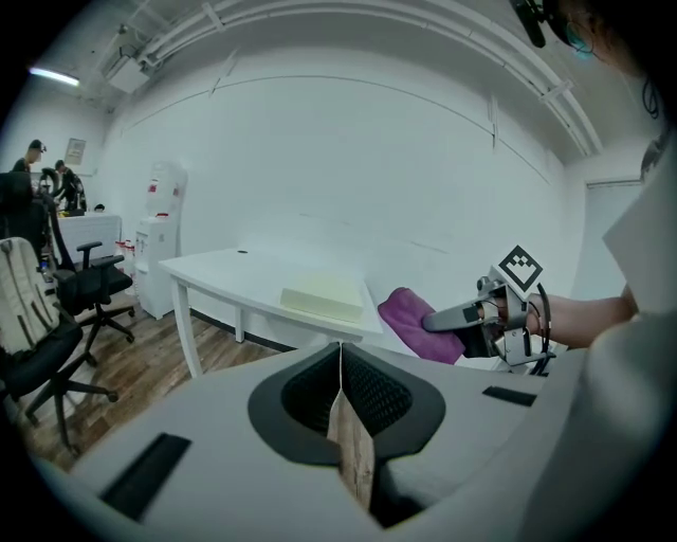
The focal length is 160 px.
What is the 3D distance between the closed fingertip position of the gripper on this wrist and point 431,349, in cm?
16.5

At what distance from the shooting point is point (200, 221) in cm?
100.4

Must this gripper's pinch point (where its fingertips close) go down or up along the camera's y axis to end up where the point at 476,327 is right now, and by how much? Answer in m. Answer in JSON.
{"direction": "down", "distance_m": 0.038}

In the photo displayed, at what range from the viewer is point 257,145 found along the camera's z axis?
894 millimetres

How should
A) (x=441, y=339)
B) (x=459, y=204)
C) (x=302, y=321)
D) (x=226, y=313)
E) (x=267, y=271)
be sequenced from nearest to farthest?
(x=441, y=339) < (x=302, y=321) < (x=267, y=271) < (x=459, y=204) < (x=226, y=313)

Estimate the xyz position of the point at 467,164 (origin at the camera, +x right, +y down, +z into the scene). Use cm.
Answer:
(93.1, -77.0, 86.2)

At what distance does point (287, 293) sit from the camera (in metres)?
0.466

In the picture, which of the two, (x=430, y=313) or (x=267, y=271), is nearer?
(x=430, y=313)

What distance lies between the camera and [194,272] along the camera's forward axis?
1.583 feet

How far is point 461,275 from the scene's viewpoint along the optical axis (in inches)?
39.96

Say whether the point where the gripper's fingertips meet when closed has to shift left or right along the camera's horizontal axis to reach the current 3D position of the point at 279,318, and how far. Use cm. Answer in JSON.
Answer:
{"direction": "left", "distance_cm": 19.7}

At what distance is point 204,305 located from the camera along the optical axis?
1169 mm

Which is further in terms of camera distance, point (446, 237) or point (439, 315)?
point (446, 237)

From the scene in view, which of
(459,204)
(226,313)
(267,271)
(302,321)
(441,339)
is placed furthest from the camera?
(226,313)

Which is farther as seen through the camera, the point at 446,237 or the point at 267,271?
the point at 446,237

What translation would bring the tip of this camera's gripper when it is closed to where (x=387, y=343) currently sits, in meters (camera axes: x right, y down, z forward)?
(0.341, 0.491, 0.975)

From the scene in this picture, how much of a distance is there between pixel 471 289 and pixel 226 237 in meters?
1.887

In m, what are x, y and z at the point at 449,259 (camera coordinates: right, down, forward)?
(0.766, -0.067, 0.998)

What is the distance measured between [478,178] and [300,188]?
1300 mm

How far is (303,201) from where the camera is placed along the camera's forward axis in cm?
96.3

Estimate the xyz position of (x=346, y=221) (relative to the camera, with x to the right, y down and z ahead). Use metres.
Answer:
(0.040, -0.300, 0.978)

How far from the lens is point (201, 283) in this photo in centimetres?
45.3

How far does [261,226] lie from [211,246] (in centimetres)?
48.3

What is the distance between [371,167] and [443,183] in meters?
0.509

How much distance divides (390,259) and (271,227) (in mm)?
819

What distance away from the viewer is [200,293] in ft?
3.765

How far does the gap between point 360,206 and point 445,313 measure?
883 mm
